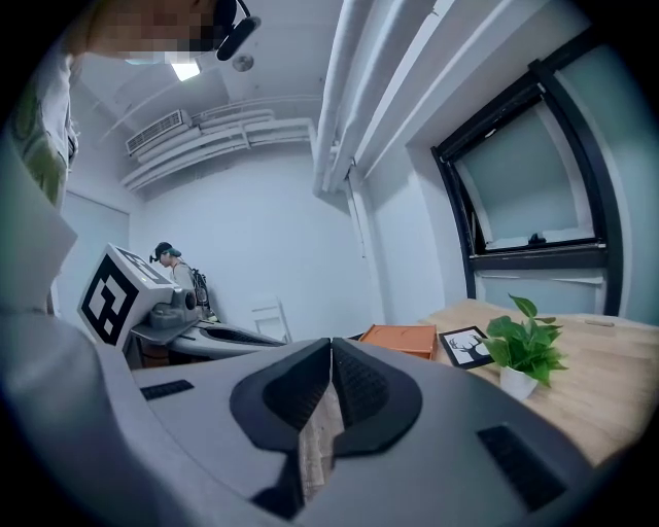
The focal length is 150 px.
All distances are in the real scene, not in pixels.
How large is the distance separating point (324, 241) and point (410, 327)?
59.84 inches

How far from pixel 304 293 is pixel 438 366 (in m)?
1.834

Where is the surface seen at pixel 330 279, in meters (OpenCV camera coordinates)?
(-0.011, 0.209, 1.884)

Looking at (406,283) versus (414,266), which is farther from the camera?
(406,283)

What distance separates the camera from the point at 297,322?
5.891 feet

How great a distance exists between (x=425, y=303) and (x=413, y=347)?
831mm

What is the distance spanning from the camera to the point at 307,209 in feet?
6.166

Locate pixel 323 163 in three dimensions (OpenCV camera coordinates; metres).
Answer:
(-0.065, -0.913, 1.290)

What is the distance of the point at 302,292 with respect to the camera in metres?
1.820

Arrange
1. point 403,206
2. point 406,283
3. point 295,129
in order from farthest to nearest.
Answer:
point 295,129, point 406,283, point 403,206

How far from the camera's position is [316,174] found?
147.6 cm

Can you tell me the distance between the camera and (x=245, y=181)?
5.767 ft

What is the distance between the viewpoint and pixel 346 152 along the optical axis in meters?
1.161

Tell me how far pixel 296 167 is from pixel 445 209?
1.825 meters

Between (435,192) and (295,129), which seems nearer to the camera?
(435,192)

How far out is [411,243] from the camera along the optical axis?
113.4cm

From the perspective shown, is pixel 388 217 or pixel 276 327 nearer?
pixel 388 217

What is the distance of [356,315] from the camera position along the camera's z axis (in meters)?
1.929

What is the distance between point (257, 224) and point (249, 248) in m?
0.305

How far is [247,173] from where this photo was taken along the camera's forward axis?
1764 mm

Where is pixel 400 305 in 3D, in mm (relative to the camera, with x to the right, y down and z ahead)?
(702, 436, 1477)

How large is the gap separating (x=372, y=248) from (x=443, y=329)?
104.6 cm

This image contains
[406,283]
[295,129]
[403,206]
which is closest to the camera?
[403,206]
